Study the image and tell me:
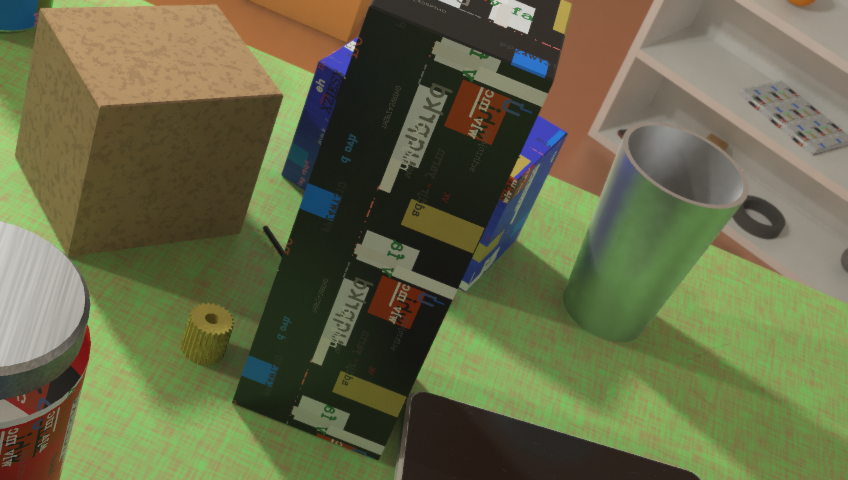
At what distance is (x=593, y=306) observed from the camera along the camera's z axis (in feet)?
2.37

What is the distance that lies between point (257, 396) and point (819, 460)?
31.3 centimetres

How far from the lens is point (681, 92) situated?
9.160ft

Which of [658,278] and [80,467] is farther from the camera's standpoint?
[658,278]

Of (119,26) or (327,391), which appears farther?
(119,26)

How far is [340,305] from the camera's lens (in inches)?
22.14

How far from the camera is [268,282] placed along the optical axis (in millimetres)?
680

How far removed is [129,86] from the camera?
0.61 metres

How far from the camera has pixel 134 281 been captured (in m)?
0.65

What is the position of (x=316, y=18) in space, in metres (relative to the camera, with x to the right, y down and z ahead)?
(-0.214, -0.442, 2.652)

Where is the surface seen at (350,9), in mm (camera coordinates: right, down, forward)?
(-145, -455, 2623)

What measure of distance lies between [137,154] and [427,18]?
19.6 cm

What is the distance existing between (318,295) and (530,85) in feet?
0.45

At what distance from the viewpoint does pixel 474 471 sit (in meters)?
0.61

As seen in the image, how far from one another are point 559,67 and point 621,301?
221.8 centimetres

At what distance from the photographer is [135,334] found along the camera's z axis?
62.2 centimetres

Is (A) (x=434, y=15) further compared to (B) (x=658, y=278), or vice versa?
(B) (x=658, y=278)
